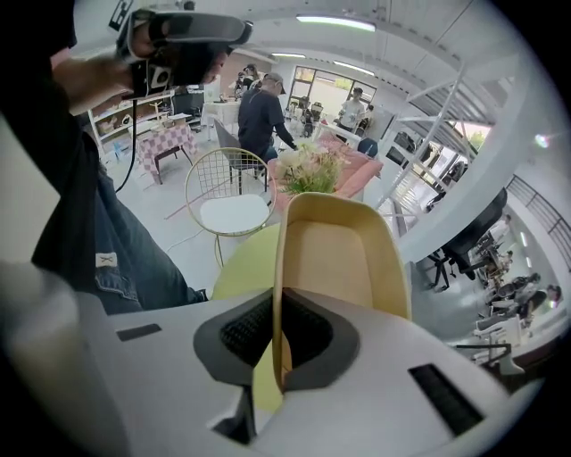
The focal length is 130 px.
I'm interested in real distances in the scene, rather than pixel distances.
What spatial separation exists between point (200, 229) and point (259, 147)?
0.95m

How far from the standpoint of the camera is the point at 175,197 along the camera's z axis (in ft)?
4.40

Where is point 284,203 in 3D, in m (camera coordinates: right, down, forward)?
(0.018, -0.153, 1.017)

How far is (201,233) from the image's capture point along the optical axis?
44.93 inches

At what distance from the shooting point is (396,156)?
3909 mm

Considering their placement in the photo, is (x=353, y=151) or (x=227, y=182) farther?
(x=227, y=182)

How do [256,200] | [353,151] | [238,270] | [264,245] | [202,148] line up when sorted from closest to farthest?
[238,270] → [264,245] → [256,200] → [353,151] → [202,148]

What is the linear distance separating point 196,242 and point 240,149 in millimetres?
862

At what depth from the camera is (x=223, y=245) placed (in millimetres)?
1132

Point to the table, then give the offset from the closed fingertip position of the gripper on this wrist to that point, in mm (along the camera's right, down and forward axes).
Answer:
(238,264), offset (-113, 63, 252)

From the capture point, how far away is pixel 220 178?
172.8cm

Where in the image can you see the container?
(344,255)

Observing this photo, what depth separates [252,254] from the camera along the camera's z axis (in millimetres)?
383

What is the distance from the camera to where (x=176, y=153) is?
1.95 meters

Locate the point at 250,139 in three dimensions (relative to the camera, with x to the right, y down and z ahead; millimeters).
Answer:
(-285, -758, 1098)

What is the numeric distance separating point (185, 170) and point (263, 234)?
80.51 inches

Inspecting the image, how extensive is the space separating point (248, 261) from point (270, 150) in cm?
122.2

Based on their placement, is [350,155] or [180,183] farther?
[180,183]

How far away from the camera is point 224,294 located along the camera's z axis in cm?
30.1
